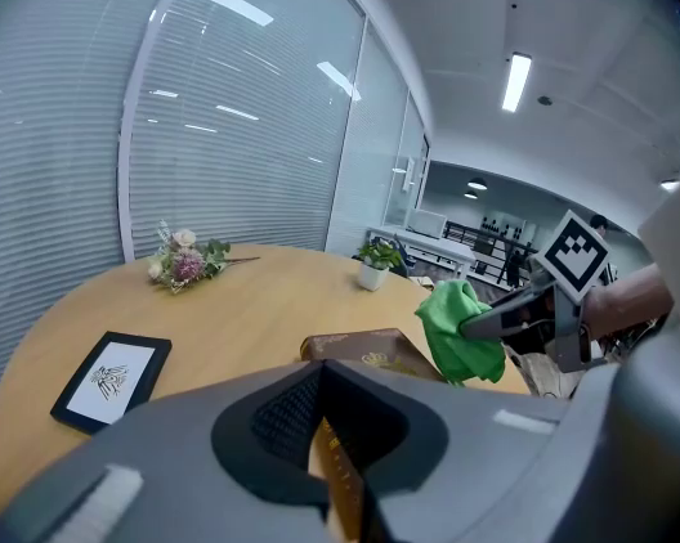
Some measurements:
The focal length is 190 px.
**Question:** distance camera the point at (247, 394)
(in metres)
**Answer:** 0.062

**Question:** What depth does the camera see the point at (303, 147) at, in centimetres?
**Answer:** 86.8

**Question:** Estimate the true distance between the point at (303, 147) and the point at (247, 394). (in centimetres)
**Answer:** 106.1

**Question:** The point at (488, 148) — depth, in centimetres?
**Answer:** 289.6

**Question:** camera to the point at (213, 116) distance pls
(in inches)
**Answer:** 18.5

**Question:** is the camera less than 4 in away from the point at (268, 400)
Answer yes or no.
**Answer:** Yes.

